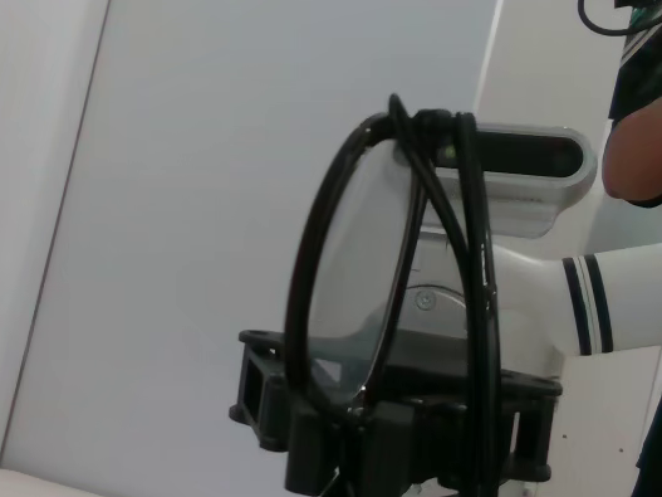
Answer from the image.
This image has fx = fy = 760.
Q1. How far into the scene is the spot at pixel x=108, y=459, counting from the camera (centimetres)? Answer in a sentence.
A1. Looking through the camera, the spot at pixel x=108, y=459 is about 74.1 cm away.

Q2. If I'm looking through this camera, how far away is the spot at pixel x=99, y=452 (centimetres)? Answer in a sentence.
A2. The camera sees the spot at pixel x=99, y=452 at a depth of 74.2 cm.

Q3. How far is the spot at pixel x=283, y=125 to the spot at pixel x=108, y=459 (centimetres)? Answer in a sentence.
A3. The straight-line distance between the spot at pixel x=283, y=125 and the spot at pixel x=108, y=459 is 37.0 cm.

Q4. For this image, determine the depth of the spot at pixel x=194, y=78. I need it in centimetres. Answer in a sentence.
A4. The picture puts the spot at pixel x=194, y=78 at a depth of 76.9 cm.

